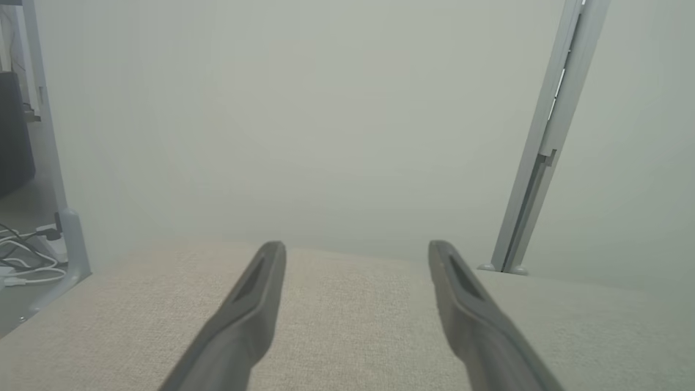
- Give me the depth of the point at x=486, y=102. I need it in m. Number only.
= 0.685
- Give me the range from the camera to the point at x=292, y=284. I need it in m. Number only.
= 0.391
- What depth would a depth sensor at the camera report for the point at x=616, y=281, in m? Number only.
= 0.749
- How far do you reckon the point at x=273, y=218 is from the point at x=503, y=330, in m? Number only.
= 0.752
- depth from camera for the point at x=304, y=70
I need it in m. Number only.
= 0.704
